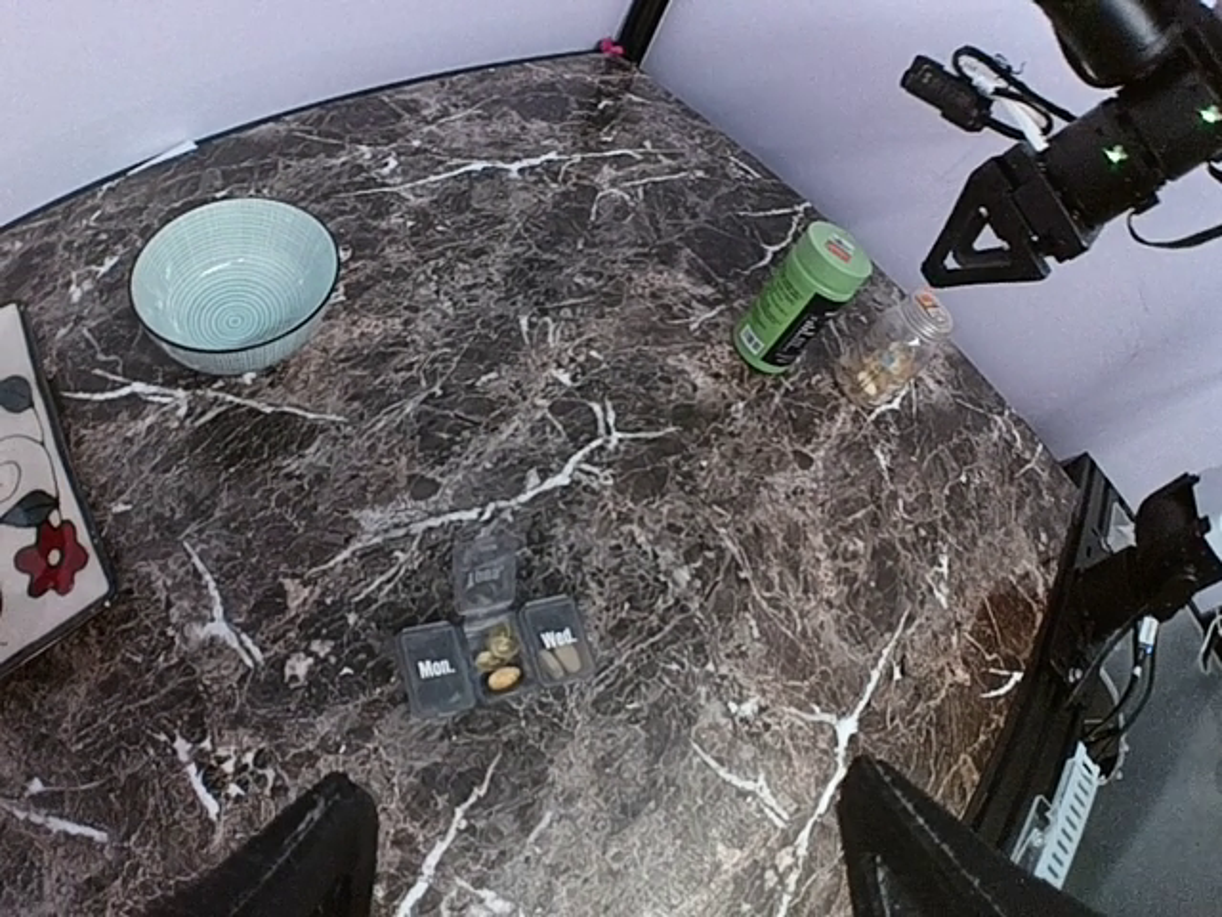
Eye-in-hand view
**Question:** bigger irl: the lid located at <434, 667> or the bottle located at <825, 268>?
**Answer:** the bottle

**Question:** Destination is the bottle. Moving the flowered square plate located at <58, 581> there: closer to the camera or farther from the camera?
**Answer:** farther

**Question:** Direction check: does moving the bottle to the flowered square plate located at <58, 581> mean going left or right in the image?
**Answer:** left

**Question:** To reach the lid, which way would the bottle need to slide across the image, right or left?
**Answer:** left

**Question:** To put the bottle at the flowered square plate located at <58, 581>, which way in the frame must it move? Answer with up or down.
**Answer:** down

